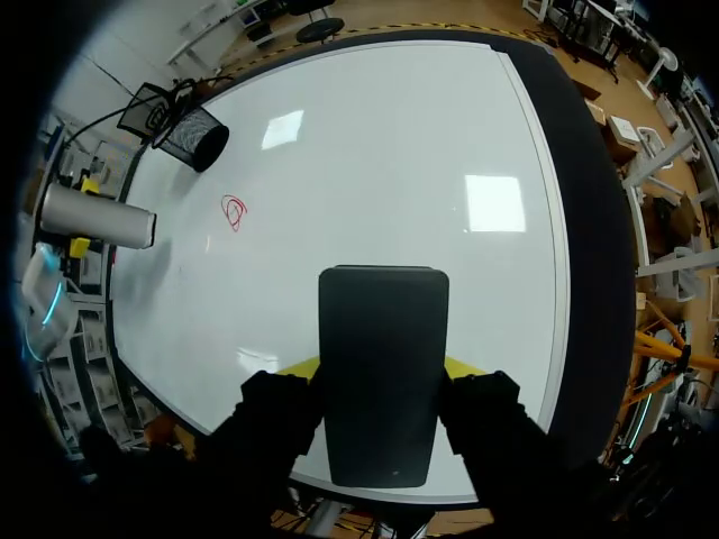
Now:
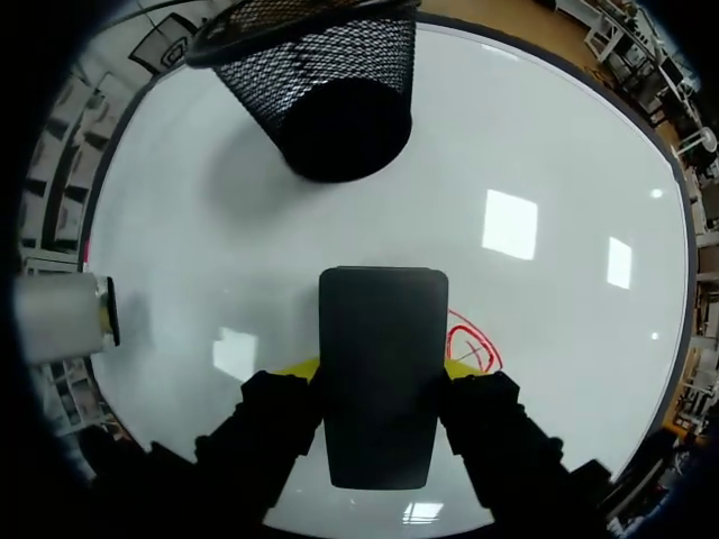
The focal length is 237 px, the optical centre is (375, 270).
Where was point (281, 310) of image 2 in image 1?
[188, 219]
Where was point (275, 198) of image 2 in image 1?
[190, 183]
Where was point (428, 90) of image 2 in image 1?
[239, 118]
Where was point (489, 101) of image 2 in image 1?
[261, 107]
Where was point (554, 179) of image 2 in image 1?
[282, 122]
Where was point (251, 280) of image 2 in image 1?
[182, 214]
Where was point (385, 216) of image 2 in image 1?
[215, 173]
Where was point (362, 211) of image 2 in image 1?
[210, 175]
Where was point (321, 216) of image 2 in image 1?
[201, 182]
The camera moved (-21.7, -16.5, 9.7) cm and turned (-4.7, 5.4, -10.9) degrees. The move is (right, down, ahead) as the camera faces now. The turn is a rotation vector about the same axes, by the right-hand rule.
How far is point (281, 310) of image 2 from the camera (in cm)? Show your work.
In image 1: (188, 219)
Lens distortion: too large to triangulate
Depth by eye ≈ 12.3 cm
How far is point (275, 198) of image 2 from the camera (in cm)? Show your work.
In image 1: (190, 183)
Lens distortion: too large to triangulate
Depth by eye ≈ 12.7 cm
